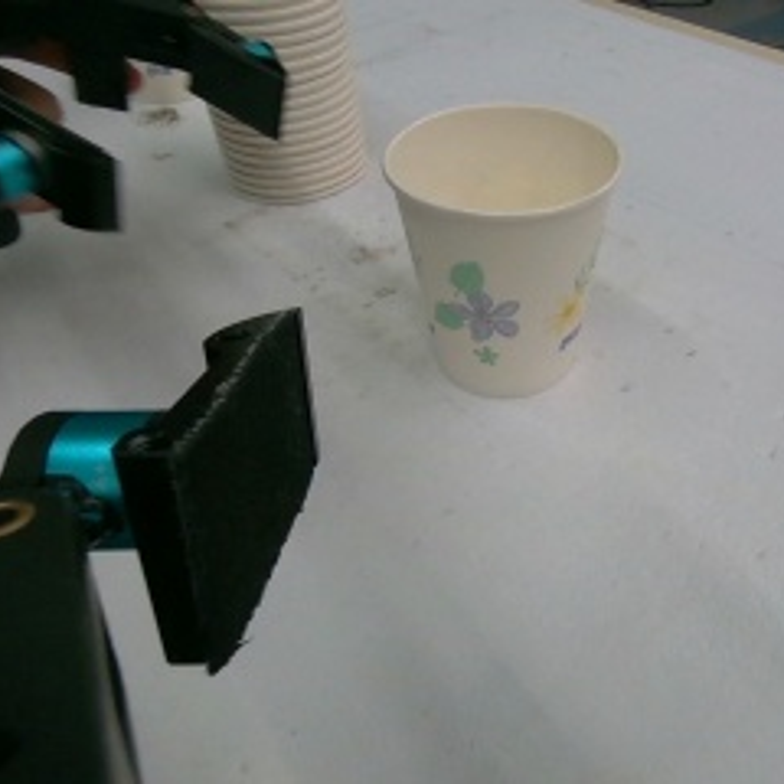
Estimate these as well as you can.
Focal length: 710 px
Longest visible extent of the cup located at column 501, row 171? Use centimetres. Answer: Approx. 9.6 cm.
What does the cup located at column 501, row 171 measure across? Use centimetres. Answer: Approx. 6.0 cm.
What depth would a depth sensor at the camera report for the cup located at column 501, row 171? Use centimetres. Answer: Approx. 24.8 cm.
